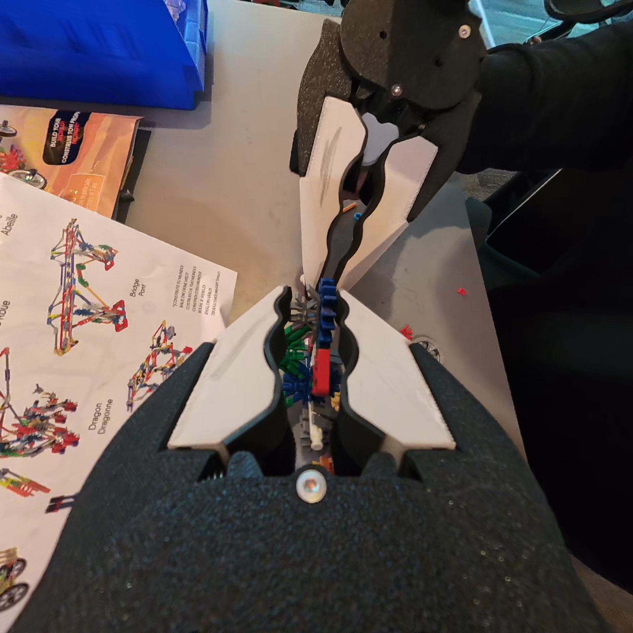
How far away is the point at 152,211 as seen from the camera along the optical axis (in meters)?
0.273

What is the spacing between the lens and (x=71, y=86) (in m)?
0.282

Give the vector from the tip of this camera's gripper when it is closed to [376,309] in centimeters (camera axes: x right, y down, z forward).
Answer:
(6.3, 0.8, 12.7)

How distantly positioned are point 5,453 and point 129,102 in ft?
1.231

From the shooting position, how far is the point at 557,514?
0.973 feet

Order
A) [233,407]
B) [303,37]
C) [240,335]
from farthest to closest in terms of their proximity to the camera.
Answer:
1. [303,37]
2. [240,335]
3. [233,407]

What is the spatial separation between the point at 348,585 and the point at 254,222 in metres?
0.295

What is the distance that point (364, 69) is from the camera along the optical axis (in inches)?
5.09

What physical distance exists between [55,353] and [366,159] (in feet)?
0.592

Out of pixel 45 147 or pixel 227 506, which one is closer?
pixel 227 506

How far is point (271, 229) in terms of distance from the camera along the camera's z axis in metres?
0.288

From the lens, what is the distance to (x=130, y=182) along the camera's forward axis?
0.917ft

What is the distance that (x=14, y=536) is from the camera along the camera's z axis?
90mm

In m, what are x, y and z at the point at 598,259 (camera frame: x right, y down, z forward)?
(0.254, -0.051, 0.239)

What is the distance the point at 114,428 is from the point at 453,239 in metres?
0.354

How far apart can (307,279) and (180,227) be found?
0.194 meters

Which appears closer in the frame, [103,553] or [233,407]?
[103,553]

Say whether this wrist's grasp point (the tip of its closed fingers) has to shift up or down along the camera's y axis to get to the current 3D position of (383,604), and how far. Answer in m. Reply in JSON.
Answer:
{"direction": "down", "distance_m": 0.057}

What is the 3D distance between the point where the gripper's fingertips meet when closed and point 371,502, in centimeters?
11.5

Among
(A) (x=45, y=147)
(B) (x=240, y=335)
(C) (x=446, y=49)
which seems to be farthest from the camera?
(A) (x=45, y=147)

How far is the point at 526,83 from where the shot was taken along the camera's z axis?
228 mm

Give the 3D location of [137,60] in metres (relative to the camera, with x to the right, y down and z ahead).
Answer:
(-0.176, -0.253, 0.262)

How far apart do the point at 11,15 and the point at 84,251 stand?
29.0 cm

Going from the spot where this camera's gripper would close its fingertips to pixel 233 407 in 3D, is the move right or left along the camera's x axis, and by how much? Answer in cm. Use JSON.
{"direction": "left", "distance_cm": 2.2}

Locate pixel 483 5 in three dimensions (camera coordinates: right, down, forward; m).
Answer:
(1.472, -2.748, 2.346)

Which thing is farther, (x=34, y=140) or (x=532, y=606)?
(x=34, y=140)

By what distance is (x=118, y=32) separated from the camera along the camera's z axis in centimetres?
23.9
